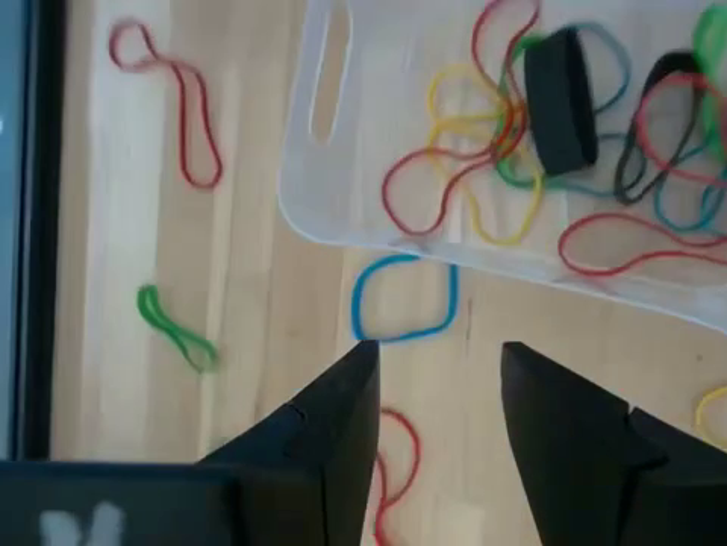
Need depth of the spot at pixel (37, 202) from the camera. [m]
0.361m.
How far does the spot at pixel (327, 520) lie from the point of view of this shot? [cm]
6.1cm.
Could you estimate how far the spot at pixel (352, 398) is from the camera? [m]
0.076m.
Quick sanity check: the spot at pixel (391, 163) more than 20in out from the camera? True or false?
False.
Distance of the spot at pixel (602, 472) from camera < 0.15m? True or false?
True.
